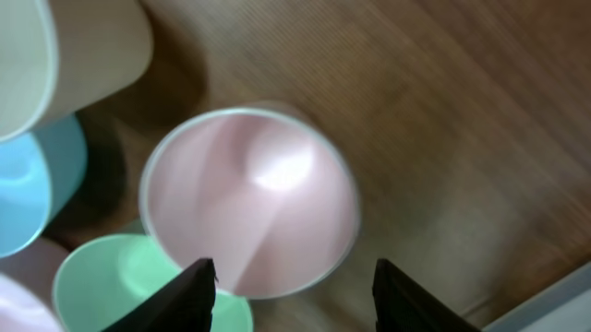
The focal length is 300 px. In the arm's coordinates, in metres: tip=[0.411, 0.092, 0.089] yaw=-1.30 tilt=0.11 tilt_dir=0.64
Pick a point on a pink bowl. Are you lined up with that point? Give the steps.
Pink bowl: at (249, 203)
Where the gripper would land: (300, 167)
Offset right in the image: about -0.029 m
Offset up in the image: about -0.014 m
Image right, in the arm's axes = (cos(yaw), sin(yaw)) = (cos(-1.30), sin(-1.30)) = (0.267, -0.964)
Image up, in the arm's axes = (-sin(yaw), cos(yaw)) = (0.964, 0.267)
Move = offset right * image right + offset up * image up = -0.029 * (0.267, -0.964) + (-0.014) * (0.964, 0.267) = (-0.021, 0.024) m
New position = tip + move = (0.411, 0.092) + (-0.021, 0.024) = (0.390, 0.116) m
Distance to move = sqrt((-0.021)^2 + 0.024^2) = 0.032 m
Lined up (within 0.02 m)? 0.032 >= 0.02, so no
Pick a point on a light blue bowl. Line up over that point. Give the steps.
Light blue bowl: at (43, 155)
Where the gripper would land: (300, 167)
Offset right in the image: about -0.123 m
Offset up in the image: about 0.020 m
Image right, in the arm's axes = (cos(yaw), sin(yaw)) = (cos(-1.30), sin(-1.30)) = (0.267, -0.964)
Image up, in the arm's axes = (-sin(yaw), cos(yaw)) = (0.964, 0.267)
Move = offset right * image right + offset up * image up = -0.123 * (0.267, -0.964) + 0.020 * (0.964, 0.267) = (-0.014, 0.124) m
New position = tip + move = (0.411, 0.092) + (-0.014, 0.124) = (0.397, 0.216) m
Distance to move = sqrt((-0.014)^2 + 0.124^2) = 0.125 m
Lined up to begin with (within 0.02 m)? 0.125 >= 0.02, so no
